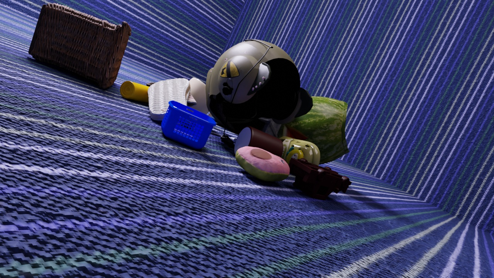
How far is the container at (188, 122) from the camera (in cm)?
67.7
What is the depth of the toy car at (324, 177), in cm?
75.0
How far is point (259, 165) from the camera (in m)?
0.64
